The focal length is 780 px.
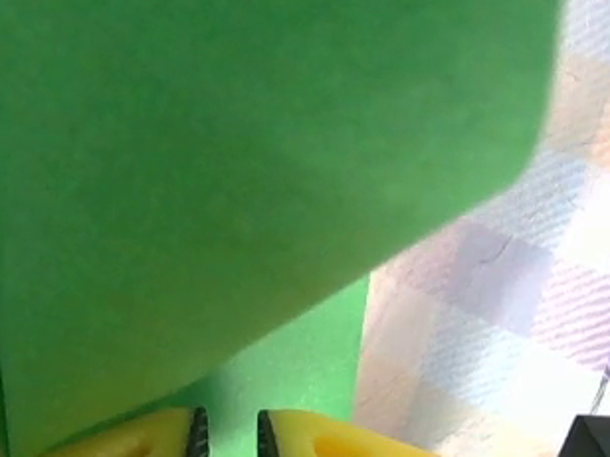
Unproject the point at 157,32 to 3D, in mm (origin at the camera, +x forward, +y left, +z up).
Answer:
(58, 11, 15)

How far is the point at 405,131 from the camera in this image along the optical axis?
0.234 ft

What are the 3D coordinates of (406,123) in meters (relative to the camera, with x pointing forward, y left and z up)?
(0.071, -0.009, 0.010)

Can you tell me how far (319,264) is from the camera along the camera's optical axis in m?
0.078

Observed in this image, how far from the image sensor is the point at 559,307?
337 mm

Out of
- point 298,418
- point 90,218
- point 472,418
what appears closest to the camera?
point 90,218

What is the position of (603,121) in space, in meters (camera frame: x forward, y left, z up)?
(0.275, -0.102, 0.037)

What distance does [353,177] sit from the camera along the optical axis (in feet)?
0.238

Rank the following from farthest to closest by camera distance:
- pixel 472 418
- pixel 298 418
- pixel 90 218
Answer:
pixel 472 418, pixel 298 418, pixel 90 218

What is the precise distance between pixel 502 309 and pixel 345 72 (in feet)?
0.621

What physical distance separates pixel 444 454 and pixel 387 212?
188 millimetres

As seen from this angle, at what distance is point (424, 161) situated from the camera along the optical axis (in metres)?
0.074

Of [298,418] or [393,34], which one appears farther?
[298,418]

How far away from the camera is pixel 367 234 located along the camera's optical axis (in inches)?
3.06

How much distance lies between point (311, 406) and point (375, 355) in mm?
46

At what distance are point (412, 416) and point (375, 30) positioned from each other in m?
0.150

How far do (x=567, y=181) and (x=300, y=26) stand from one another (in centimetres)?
21.3

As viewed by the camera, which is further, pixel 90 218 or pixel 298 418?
pixel 298 418

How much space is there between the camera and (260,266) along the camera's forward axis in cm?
7.6

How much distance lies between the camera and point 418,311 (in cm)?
17.2

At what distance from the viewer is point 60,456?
0.077 meters

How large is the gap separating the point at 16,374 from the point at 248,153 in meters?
0.030
